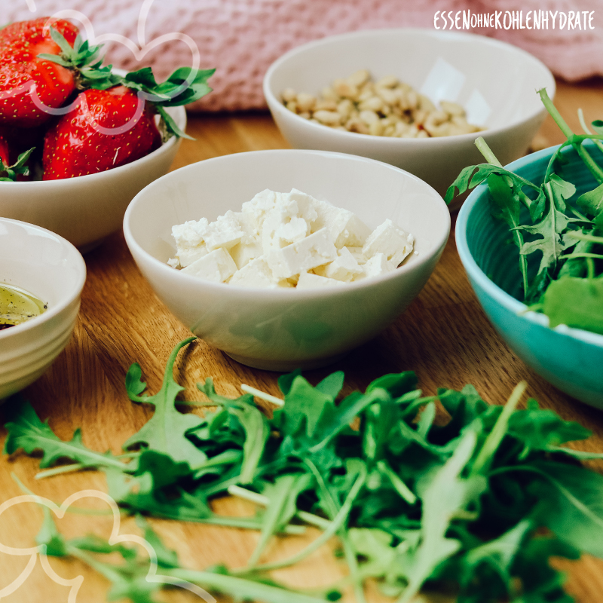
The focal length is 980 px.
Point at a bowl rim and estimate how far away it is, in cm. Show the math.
Pixel: (286, 291)
Endpoints: (126, 237), (449, 234)
Size in pixels = √((449 − 126)² + (237 − 234)²) = 323 px
Real size ≈ 11.0 cm
Depth = focal length × real size / size in pixels = 980 × 11.0 / 323 = 33.4 cm
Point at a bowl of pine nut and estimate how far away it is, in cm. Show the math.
Pixel: (408, 99)
Endpoints: (264, 92), (551, 96)
Size in pixels = √((551 − 264)² + (96 − 92)²) = 287 px
Real size ≈ 15.3 cm
Depth = focal length × real size / size in pixels = 980 × 15.3 / 287 = 52.2 cm
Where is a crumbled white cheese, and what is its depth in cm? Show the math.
Pixel: (288, 245)
Endpoints: (177, 245), (412, 245)
Size in pixels = 412 − 177 = 235 px
Real size ≈ 8.9 cm
Depth = focal length × real size / size in pixels = 980 × 8.9 / 235 = 37.1 cm
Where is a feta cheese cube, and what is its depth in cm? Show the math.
Pixel: (301, 255)
Endpoints: (270, 267), (332, 243)
Size in pixels = √((332 − 270)² + (267 − 243)²) = 66 px
Real size ≈ 2.4 cm
Depth = focal length × real size / size in pixels = 980 × 2.4 / 66 = 35.6 cm
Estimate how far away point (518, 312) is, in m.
0.314
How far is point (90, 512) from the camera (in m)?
0.313
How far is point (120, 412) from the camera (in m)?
0.355
